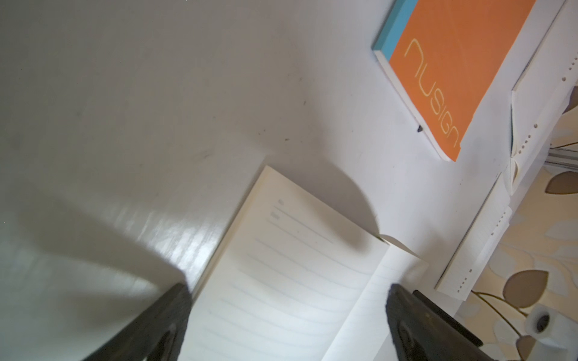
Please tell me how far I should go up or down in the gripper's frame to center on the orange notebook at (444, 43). Up 10.4 centimeters.
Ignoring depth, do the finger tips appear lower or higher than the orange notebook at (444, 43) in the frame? Lower.
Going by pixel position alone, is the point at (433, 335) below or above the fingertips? Below.
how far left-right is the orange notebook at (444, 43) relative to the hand Right 10.5 centimeters.
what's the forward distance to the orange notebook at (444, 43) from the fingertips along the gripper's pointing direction 9.8 centimeters.
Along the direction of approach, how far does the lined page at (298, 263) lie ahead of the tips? 2.9 centimeters.
